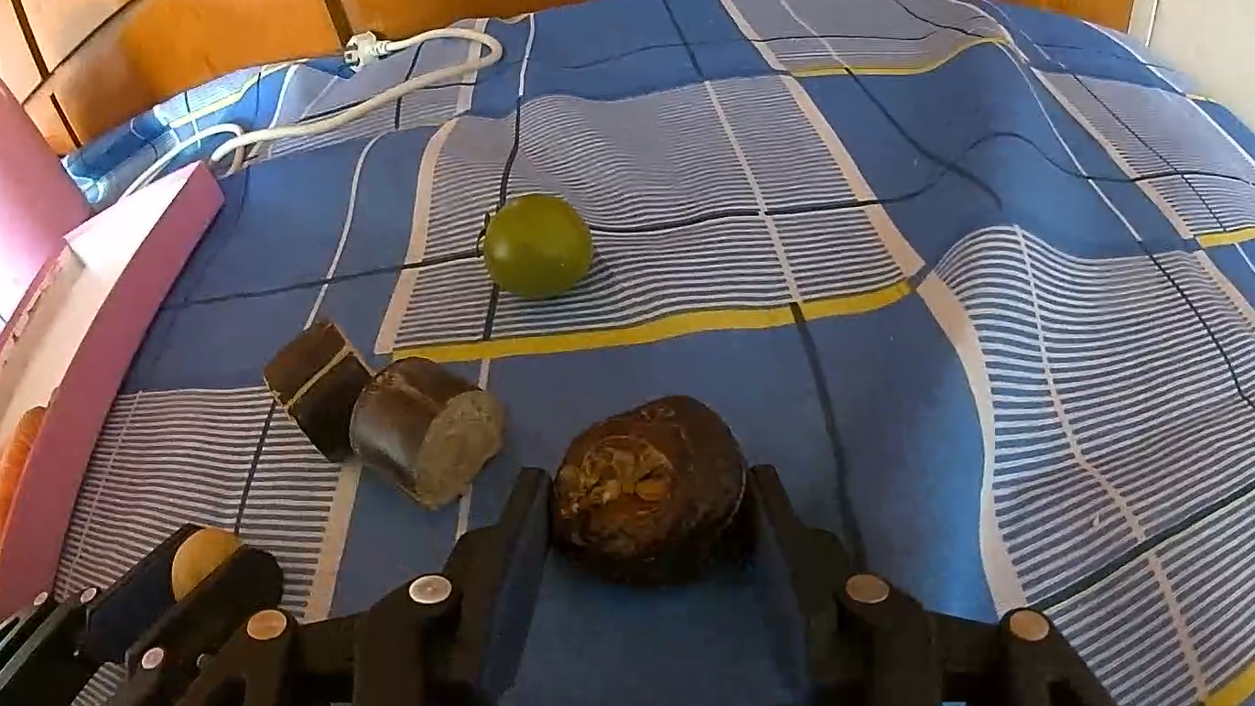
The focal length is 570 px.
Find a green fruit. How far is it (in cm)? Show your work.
Position in the image: (538, 244)
Edge pixels: (483, 246), (590, 246)
Size in pixels = 590 - 483 = 107 px
True size ≈ 3.2 cm
Depth = focal length × true size / size in pixels = 570 × 3.2 / 107 = 17.0 cm
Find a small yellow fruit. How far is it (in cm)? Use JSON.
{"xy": [208, 549], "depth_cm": 10.5}
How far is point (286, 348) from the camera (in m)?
0.132
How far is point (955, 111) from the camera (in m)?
0.215
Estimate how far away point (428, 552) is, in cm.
12.1
